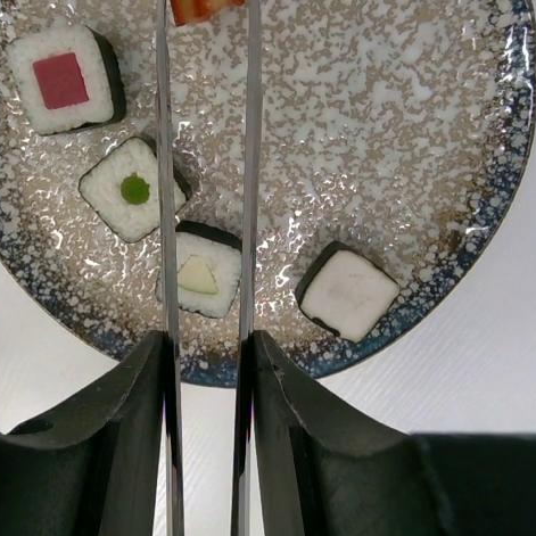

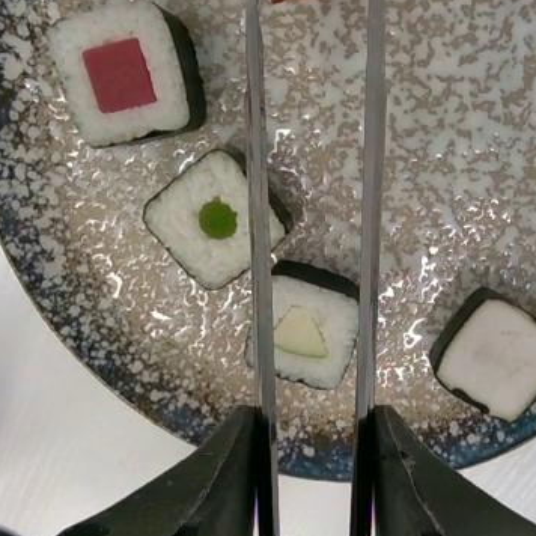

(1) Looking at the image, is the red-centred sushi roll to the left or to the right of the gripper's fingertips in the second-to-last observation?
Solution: left
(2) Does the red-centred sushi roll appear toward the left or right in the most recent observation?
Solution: left
